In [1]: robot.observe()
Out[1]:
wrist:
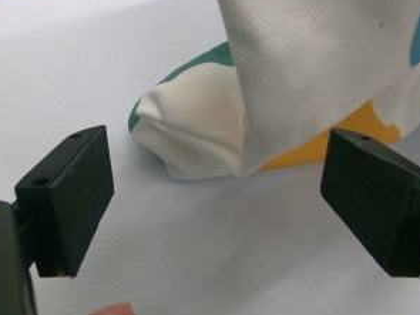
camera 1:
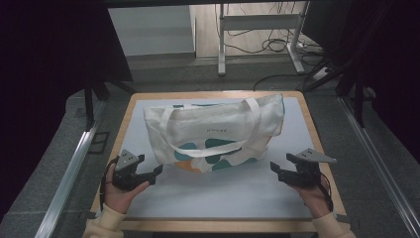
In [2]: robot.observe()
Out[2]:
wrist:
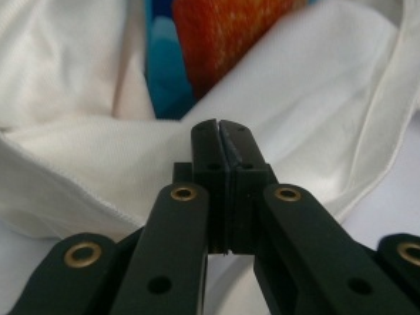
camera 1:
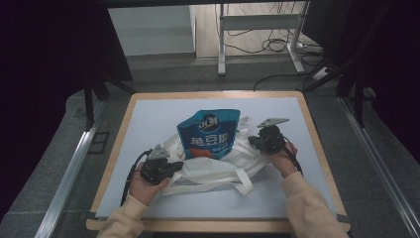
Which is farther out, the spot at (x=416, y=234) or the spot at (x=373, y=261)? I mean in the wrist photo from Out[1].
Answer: The spot at (x=373, y=261)
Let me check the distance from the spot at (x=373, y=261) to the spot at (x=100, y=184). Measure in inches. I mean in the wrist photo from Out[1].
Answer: 6.7 inches
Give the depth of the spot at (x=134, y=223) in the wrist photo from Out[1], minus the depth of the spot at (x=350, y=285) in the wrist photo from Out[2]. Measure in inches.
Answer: 5.2 inches
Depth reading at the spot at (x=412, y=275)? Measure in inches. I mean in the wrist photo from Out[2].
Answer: 2.3 inches
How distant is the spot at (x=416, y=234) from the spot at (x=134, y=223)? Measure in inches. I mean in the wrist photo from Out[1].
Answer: 5.8 inches
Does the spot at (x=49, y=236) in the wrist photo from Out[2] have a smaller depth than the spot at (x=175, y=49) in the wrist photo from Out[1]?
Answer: Yep
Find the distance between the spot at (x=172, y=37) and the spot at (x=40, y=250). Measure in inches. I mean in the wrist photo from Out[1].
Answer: 10.9 inches
